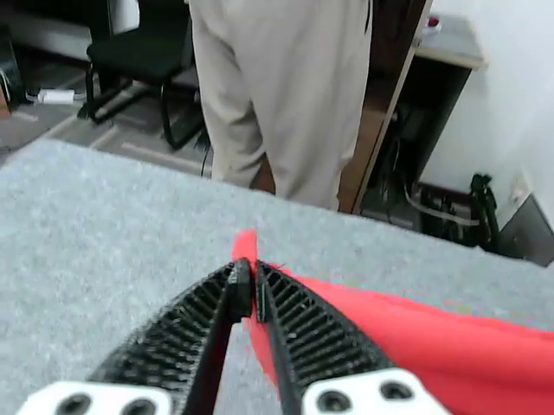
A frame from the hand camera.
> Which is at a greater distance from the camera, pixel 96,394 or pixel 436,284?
pixel 436,284
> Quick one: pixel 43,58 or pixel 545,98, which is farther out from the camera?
pixel 43,58
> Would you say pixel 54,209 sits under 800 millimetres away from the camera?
yes
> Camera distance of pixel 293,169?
approx. 803 millimetres
